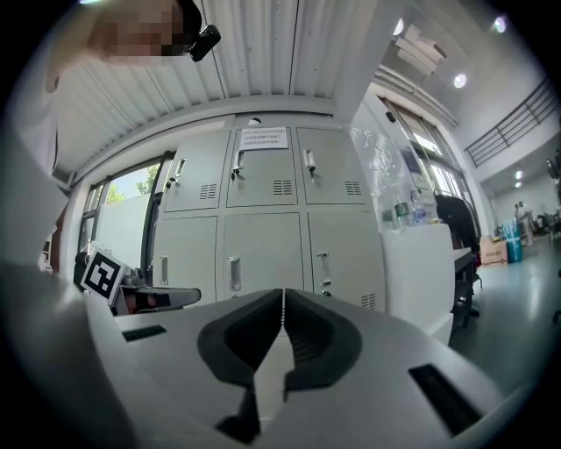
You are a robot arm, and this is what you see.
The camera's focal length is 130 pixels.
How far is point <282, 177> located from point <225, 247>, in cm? 33.1
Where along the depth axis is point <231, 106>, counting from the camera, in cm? 108.1
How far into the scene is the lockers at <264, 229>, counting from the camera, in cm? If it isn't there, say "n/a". 44.2
